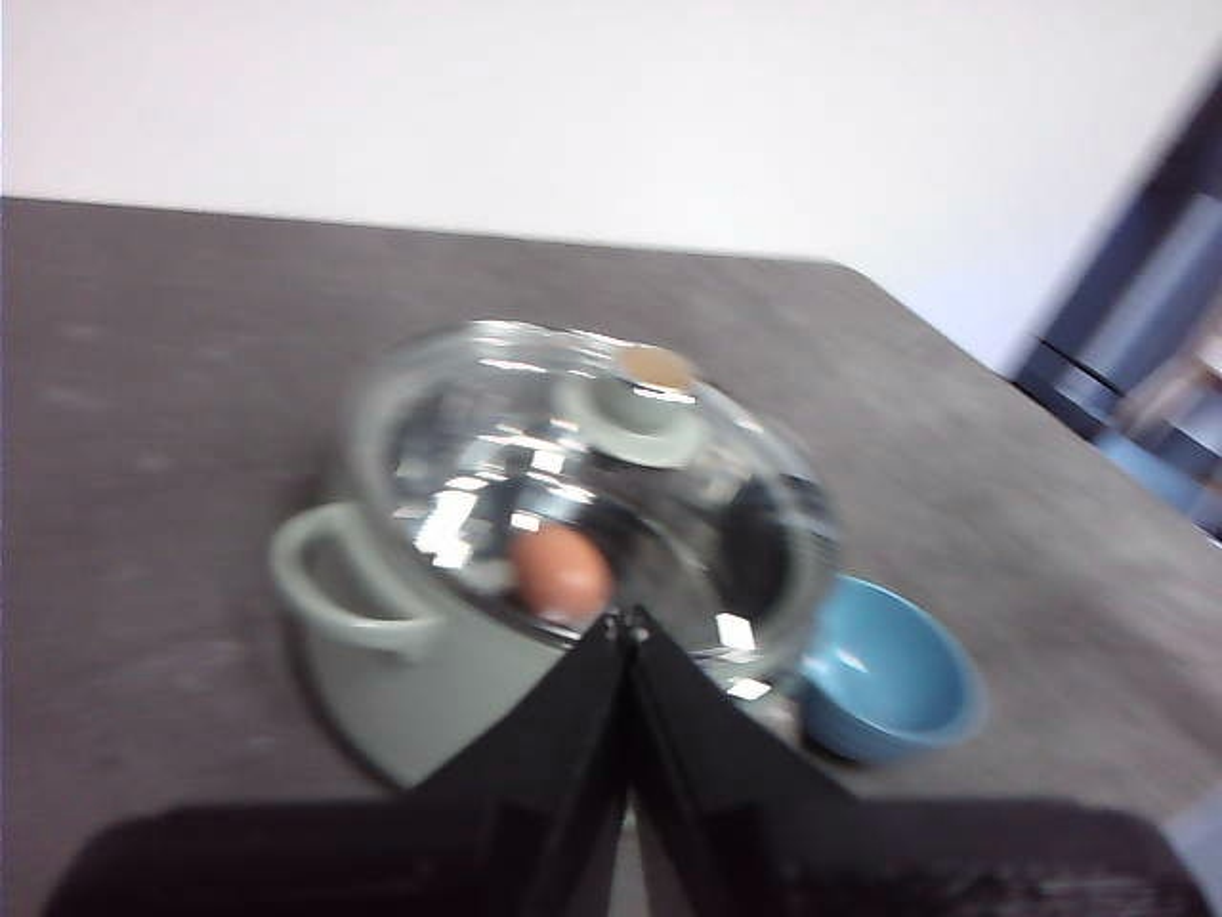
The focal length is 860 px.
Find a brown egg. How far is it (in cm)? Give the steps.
Position in the image: (562, 568)
Endpoints: (520, 591), (604, 558)
Size in the image = √((604 - 520)² + (591 - 558)²) = 90 px
Physical size ≈ 4.5 cm
Depth = focal length · physical size / size in the image = 860 · 4.5 / 90 = 43.0 cm
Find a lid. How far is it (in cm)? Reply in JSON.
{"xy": [506, 478], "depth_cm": 49.7}
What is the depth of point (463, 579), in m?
0.323
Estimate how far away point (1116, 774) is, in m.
0.556
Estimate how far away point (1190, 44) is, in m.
1.291
